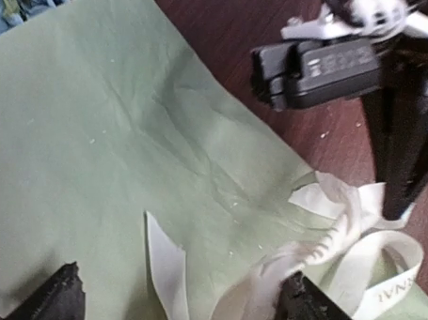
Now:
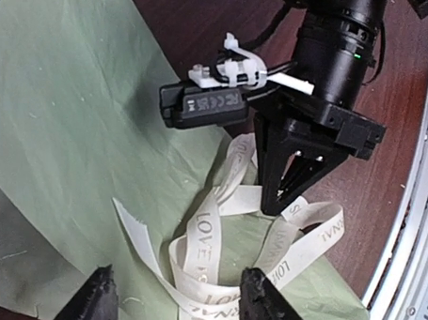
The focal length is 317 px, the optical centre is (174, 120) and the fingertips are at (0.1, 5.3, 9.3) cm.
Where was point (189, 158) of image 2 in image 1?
[237, 175]
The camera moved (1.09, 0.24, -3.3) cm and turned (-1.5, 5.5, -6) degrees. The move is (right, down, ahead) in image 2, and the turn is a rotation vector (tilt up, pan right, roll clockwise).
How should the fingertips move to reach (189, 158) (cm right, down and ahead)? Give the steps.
In image 1: (237, 175)
Lens distortion: too large to triangulate
Estimated depth ≈ 27.3 cm
Right of the camera = (x − centre x) × depth ÷ focal length = (189 − 174) × 27.3 ÷ 317 = 1.3 cm
Down from the camera = (y − centre y) × depth ÷ focal length = (158 − 120) × 27.3 ÷ 317 = 3.3 cm
From the fingertips = (right, down, depth) − fingertips = (1.3, 3.3, 27.3) − (0.1, 5.3, 9.3) = (1.2, -2.0, 18.0) cm
Would closing now pinch that exact spot? no
